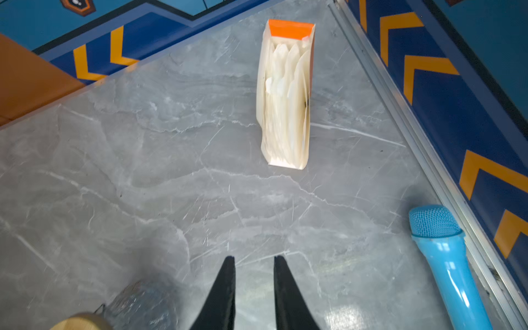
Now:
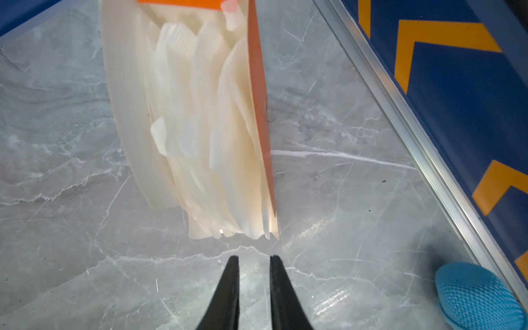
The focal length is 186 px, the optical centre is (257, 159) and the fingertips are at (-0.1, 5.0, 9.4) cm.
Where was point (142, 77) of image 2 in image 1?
[266, 62]
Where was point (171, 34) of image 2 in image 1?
[280, 48]
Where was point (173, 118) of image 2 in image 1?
[275, 78]
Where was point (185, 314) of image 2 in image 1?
[242, 208]
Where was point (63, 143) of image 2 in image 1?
[192, 104]
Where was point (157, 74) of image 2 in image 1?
[272, 61]
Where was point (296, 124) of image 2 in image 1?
[327, 109]
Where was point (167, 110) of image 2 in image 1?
[273, 74]
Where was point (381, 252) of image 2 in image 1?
[374, 195]
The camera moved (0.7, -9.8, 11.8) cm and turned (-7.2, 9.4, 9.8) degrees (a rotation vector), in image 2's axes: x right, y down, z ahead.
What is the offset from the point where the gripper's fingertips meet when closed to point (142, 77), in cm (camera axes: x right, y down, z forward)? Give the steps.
In image 1: (266, 62)
Lens distortion: small
Without the rotation = (266, 62) rotated by (7.2, -9.4, -9.8) degrees = (215, 31)
Disparity in x = 215 - 142 = 73 px
Pixels from centre = 215 - 257 = -42 px
Depth = (focal length * move right - pixels from centre * move ahead) / disparity = (186 * 0.7 - (-42) * 11.8) / 73 = (130.2 - (-495.6)) / 73 = 625.8 / 73 = 8.6 cm
Right of the camera: about -5.3 cm
Down from the camera: about -3.5 cm
Offset = (right, down, depth) - fingertips = (-5.3, -3.5, 8.6) - (-0.1, 5.0, 9.4) = (-5.2, -8.5, -0.8) cm
Would closing now pinch that exact spot? no
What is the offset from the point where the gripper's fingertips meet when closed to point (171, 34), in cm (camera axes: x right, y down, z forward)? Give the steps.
In image 1: (280, 48)
Lens distortion: small
Without the rotation = (280, 48) rotated by (7.2, -9.4, -9.8) degrees = (227, 14)
Disparity in x = 227 - 171 = 56 px
Pixels from centre = 227 - 257 = -30 px
Depth = (focal length * move right - pixels from centre * move ahead) / disparity = (186 * 0.7 - (-30) * 11.8) / 56 = (130.2 - (-354)) / 56 = 484.2 / 56 = 8.6 cm
Right of the camera: about -4.0 cm
Down from the camera: about -5.5 cm
Offset = (right, down, depth) - fingertips = (-4.0, -5.5, 8.6) - (-0.1, 5.0, 9.4) = (-3.9, -10.5, -0.8) cm
Would closing now pinch that exact spot? no
